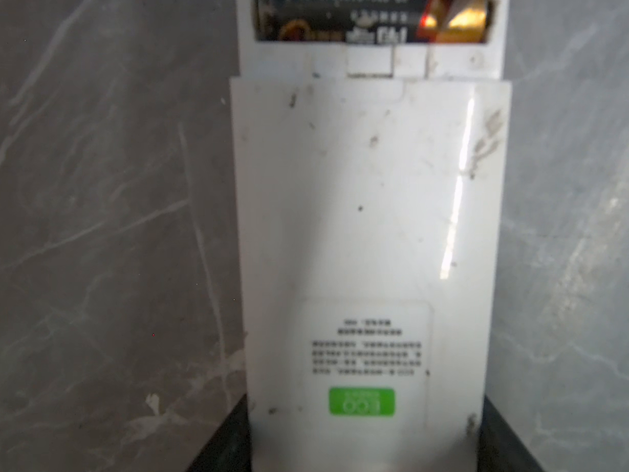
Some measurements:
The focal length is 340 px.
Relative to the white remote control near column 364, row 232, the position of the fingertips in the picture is lower.
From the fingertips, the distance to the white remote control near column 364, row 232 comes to 2.2 inches.
